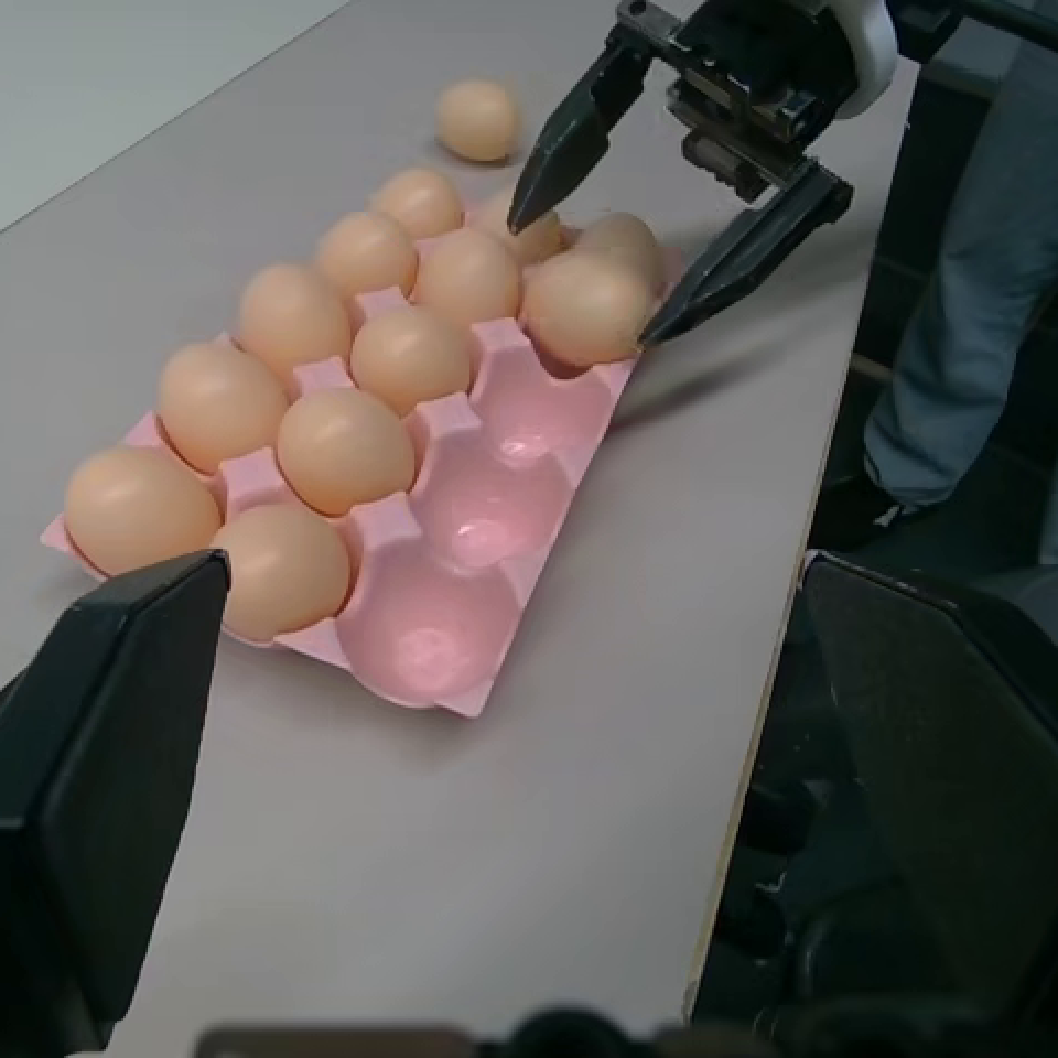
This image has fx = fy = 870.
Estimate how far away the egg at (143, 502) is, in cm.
23.3
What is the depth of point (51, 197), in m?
0.420
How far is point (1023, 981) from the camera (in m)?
0.068
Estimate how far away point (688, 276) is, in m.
0.287
